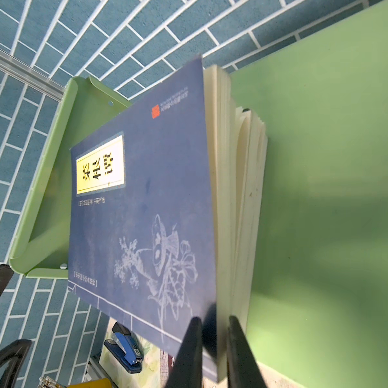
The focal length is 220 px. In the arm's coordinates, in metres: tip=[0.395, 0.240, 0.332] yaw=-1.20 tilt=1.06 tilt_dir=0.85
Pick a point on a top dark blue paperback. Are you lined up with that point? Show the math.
Top dark blue paperback: pixel (144, 208)
Going straight down, the gripper lands at: (256, 323)
Error right in the picture ~ -0.039 m
Error up in the picture ~ 0.058 m
Picture right, in the arm's axes = (cos(yaw), sin(yaw)) = (cos(-1.20), sin(-1.20)) = (0.362, -0.932)
Picture up, in the arm's axes = (-sin(yaw), cos(yaw)) = (0.932, 0.362)
Move = error right * picture right + error up * picture up = -0.039 * (0.362, -0.932) + 0.058 * (0.932, 0.362) = (0.040, 0.057) m
New position = tip + move = (0.395, 0.240) + (0.040, 0.057) = (0.435, 0.297) m
Length of the move = sqrt(0.040**2 + 0.057**2) = 0.070 m
Lined up (within 0.02 m)? 0.070 >= 0.02, so no
